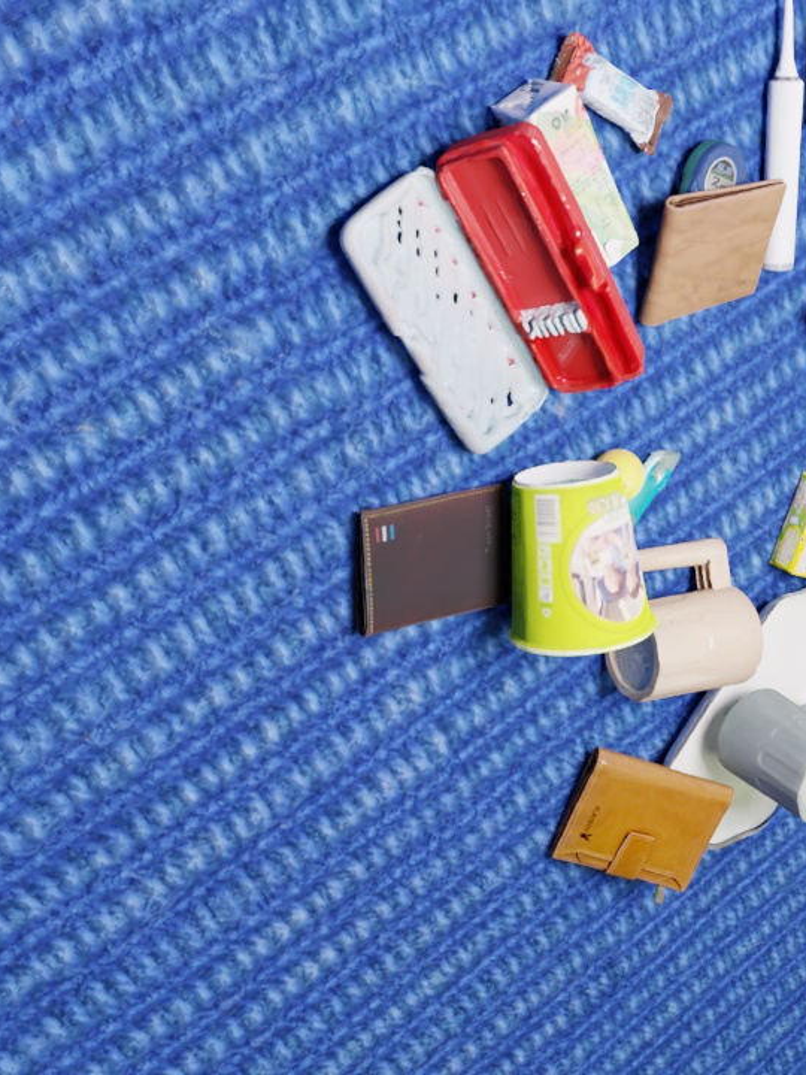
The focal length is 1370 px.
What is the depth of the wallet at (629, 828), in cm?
116.8
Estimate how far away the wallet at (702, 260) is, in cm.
101.3
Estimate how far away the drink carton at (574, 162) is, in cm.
91.5
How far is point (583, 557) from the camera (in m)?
0.945
